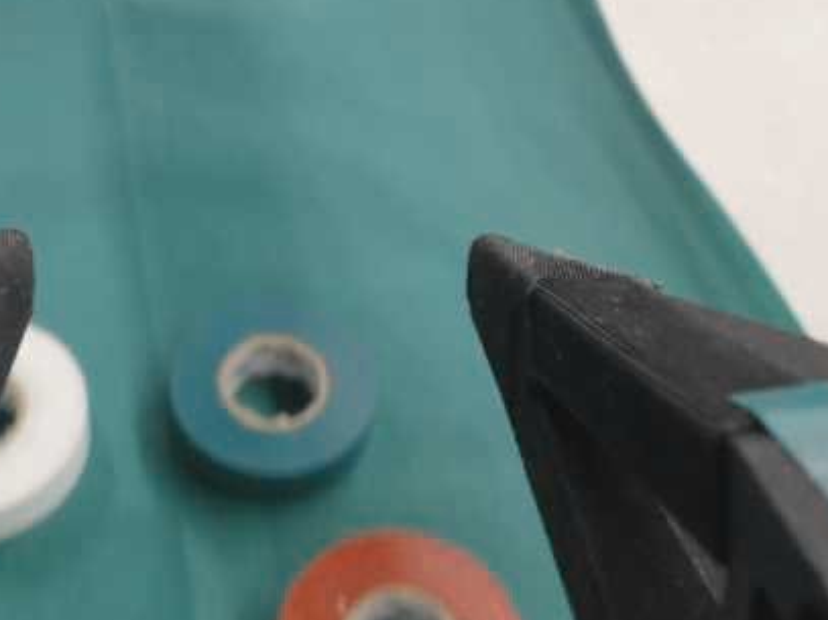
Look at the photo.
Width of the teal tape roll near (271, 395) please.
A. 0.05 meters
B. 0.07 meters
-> B
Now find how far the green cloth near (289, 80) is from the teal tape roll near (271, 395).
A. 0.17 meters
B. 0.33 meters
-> A
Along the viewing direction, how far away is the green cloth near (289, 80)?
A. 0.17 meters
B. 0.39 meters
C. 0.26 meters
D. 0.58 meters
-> D
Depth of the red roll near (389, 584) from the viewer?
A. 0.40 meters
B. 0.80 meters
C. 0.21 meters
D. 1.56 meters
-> A
